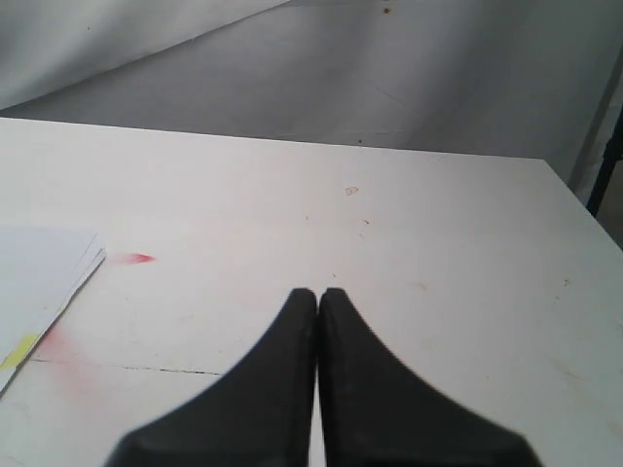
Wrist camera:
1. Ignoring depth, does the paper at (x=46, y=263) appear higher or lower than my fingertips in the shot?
higher
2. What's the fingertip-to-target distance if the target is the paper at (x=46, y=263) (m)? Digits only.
0.371
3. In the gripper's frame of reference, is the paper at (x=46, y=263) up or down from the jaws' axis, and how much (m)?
0.110 down
